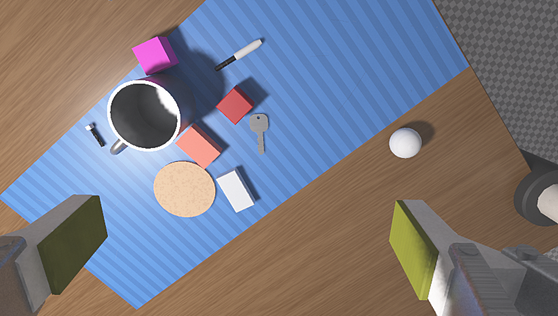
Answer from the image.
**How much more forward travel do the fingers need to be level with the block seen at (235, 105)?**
Around 289 millimeters.

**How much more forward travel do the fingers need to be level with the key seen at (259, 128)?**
Around 318 millimeters.

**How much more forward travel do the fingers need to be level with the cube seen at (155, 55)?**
Around 290 millimeters.

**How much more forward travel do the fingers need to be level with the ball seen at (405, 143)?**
Around 287 millimeters.

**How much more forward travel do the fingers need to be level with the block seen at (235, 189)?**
Around 301 millimeters.

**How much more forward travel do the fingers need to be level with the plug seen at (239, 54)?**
Around 315 millimeters.

